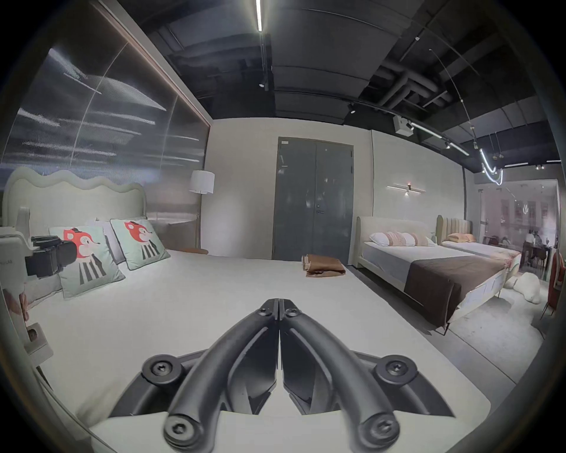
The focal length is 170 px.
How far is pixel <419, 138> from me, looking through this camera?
Roughly 289.4cm.

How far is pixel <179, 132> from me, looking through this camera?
Roughly 190.2cm.

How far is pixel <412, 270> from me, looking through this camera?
Roughly 140.5cm.

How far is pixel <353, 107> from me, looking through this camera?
Roughly 198.4cm.

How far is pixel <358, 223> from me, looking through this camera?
Roughly 295.0cm.

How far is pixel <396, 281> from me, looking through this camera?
Roughly 165.3cm.

